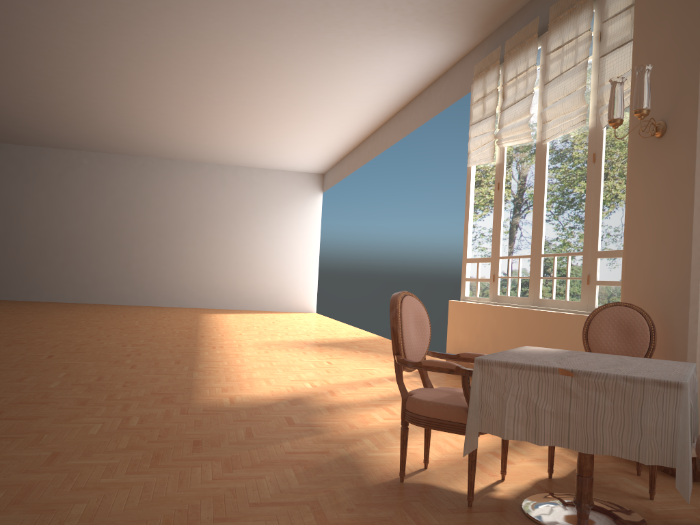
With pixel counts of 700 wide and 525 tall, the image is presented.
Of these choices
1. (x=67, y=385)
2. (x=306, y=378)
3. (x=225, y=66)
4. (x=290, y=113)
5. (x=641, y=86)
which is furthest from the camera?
(x=290, y=113)

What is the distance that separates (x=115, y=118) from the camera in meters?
12.3

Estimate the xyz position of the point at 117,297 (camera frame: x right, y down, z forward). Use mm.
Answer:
(-6173, 722, 16125)

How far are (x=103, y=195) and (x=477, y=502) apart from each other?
50.5 ft

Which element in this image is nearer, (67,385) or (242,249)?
(67,385)

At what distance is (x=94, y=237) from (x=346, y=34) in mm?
11045

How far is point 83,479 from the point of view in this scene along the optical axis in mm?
2756

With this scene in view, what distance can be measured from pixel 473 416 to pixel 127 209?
50.2 feet

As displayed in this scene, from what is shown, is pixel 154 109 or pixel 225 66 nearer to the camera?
pixel 225 66

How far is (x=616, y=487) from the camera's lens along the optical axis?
3.06m

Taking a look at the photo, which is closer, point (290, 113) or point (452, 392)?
point (452, 392)

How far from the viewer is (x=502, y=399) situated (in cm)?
244

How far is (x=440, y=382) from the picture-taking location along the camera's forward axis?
6.09m

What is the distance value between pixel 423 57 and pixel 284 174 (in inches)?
375

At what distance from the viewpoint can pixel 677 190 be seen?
3388mm

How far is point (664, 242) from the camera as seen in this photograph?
11.4 ft

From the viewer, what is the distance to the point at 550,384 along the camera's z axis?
7.74 ft

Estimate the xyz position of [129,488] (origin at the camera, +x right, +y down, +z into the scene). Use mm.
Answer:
(-973, 965, 2676)

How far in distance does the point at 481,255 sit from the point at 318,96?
4633mm

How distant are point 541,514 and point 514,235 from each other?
3.98 metres

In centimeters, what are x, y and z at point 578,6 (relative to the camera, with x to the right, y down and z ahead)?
(197, -227, 523)

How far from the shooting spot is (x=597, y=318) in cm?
347

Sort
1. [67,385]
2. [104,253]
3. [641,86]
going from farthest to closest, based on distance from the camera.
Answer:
[104,253] > [67,385] > [641,86]
